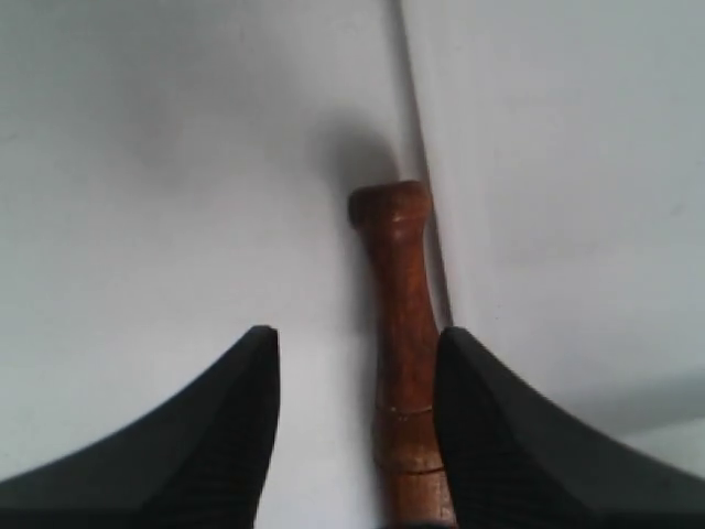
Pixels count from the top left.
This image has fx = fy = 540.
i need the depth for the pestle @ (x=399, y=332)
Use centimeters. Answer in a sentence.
The depth of the pestle @ (x=399, y=332) is 15.9 centimeters.
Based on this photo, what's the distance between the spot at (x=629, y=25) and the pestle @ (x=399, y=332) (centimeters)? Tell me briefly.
Straight-line distance, the spot at (x=629, y=25) to the pestle @ (x=399, y=332): 12.8 centimeters.
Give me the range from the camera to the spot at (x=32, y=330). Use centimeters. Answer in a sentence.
The distance between the lens and the spot at (x=32, y=330) is 16.7 centimeters.
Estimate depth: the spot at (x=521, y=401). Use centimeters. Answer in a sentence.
The estimated depth of the spot at (x=521, y=401) from the camera is 8.4 centimeters.
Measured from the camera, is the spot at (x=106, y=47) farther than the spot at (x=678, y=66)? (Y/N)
N
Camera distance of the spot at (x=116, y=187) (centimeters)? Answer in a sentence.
The depth of the spot at (x=116, y=187) is 16.5 centimeters.
